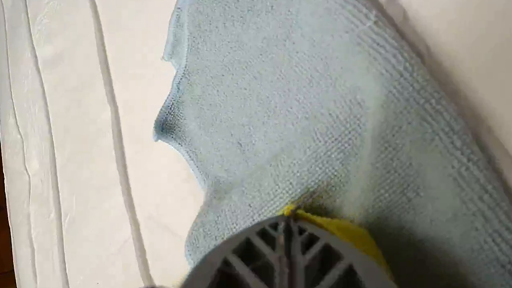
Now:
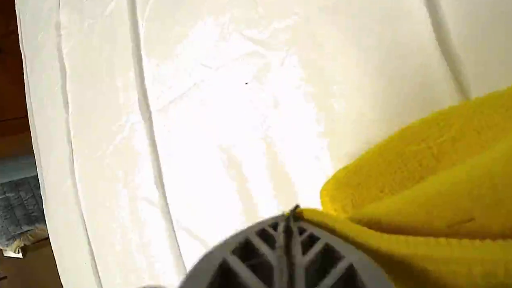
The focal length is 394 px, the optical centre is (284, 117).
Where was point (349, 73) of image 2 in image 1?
[126, 281]
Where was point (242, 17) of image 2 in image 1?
[94, 242]
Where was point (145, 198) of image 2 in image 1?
out of view
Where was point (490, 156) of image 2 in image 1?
out of view
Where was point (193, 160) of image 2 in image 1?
out of view
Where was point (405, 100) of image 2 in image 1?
out of view
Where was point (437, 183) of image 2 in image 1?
out of view
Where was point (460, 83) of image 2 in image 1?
out of view
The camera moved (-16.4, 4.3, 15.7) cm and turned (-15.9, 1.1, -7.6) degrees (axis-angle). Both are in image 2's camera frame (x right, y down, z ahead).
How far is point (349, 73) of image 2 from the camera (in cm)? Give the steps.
Same point in image 1: (126, 281)
Lens distortion: too large to triangulate
Depth: about 15.5 cm
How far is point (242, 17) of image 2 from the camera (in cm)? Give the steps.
Same point in image 1: (94, 242)
Lens distortion: too large to triangulate
Depth: about 19.8 cm
